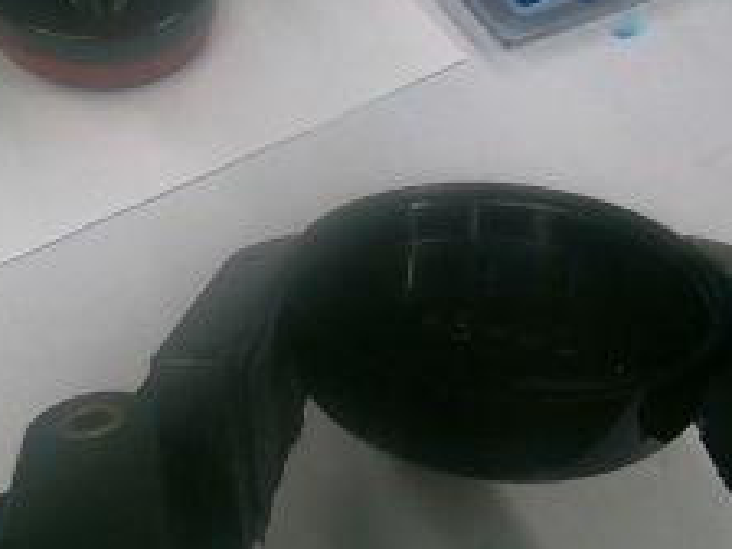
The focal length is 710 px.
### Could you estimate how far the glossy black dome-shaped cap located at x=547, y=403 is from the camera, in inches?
2.8 inches

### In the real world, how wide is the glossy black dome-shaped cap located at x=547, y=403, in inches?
2.0 inches

